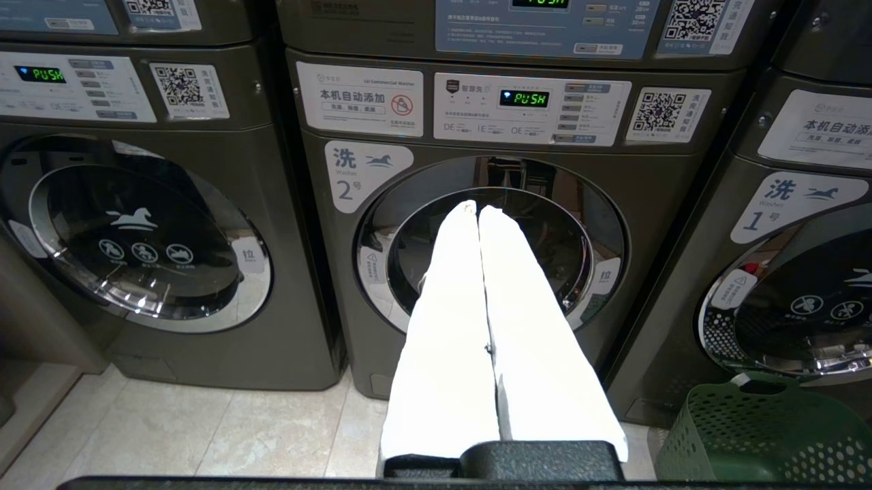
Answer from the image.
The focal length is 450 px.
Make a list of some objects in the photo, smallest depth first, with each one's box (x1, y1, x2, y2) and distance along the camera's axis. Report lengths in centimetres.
- dark gray washing machine: [775, 0, 872, 85], 57.2 cm
- dark gray washing machine: [277, 0, 782, 71], 58.5 cm
- dark gray washing machine: [287, 49, 744, 397], 72.7 cm
- dark gray washing machine: [607, 69, 872, 427], 82.4 cm
- dark gray washing machine: [0, 39, 344, 389], 84.5 cm
- green plastic laundry basket: [655, 373, 872, 483], 111.7 cm

